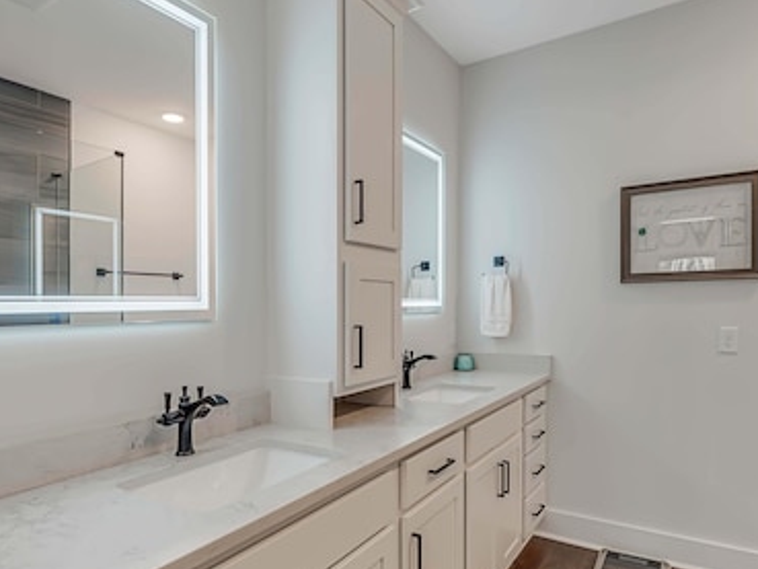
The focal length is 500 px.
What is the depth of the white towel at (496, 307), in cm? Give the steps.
Edges: (497, 268), (496, 338)
True size ≈ 39.5 cm
Size in pixels = √((497 − 496)² + (338 − 268)²) = 70 px
Distance from the camera = focal length × true size / size in pixels = 500 × 39.5 / 70 = 282.1 cm
